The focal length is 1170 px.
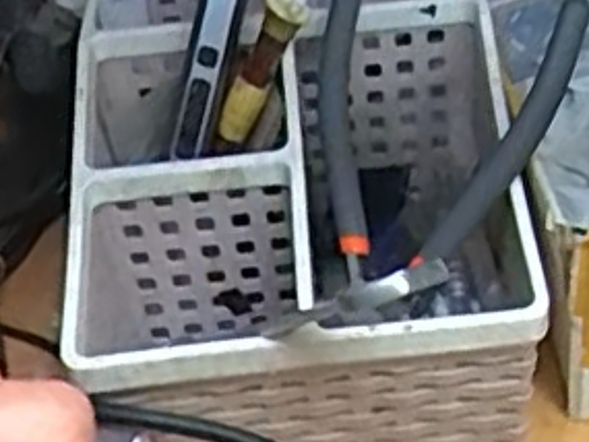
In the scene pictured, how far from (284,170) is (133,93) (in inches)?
3.64

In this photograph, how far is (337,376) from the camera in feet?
1.205

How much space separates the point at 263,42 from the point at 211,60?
0.068 feet

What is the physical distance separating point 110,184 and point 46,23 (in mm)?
110

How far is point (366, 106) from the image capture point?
0.467 meters

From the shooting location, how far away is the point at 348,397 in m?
0.375

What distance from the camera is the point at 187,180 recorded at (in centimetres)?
40.6

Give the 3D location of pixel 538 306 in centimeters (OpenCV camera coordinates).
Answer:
(7.4, 2.6, 35.0)

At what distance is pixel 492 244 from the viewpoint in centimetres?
41.4

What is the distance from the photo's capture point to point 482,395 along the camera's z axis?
0.377 metres

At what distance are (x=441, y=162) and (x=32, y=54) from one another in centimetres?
17.0

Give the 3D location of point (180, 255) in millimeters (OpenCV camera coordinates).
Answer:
(-40, 12, 425)

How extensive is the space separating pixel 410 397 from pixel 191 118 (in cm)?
13.2

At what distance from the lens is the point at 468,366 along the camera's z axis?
366mm

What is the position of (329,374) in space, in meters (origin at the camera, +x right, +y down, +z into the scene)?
(0.011, 0.048, 0.366)

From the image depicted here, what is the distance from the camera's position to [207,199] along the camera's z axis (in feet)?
1.346

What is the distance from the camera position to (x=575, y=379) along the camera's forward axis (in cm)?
40.3

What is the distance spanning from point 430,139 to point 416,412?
13.9 centimetres
